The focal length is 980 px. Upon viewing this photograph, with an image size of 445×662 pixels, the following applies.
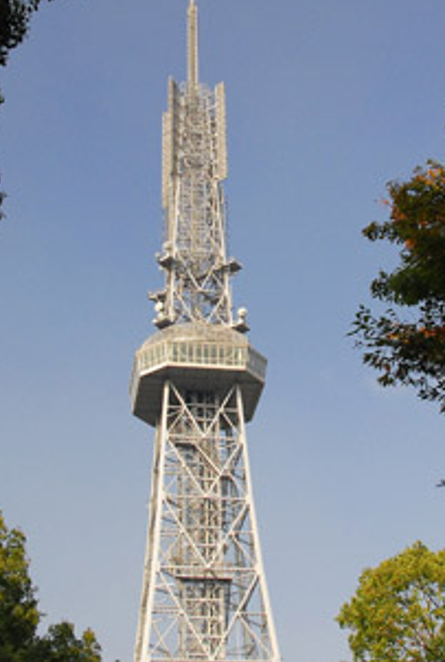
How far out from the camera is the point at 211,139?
203 ft

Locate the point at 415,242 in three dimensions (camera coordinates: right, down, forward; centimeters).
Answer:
(136, -63, 684)

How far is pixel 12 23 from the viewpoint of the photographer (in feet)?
32.0

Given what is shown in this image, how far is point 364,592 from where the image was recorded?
839 inches

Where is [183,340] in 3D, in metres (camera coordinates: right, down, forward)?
(-2.04, 0.48, 51.20)

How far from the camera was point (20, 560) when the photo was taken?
73.7 feet

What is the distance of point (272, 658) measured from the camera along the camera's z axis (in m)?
44.7

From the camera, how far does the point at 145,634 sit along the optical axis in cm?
4489

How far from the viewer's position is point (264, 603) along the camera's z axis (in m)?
46.2

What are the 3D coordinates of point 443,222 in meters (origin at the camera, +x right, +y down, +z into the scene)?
(1.53, -0.75, 6.67)

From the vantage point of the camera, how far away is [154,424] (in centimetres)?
5575

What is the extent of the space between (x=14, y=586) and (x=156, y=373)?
2999 cm

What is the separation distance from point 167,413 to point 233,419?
3.63 meters

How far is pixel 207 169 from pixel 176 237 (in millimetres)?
5694

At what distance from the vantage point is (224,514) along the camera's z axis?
166 feet
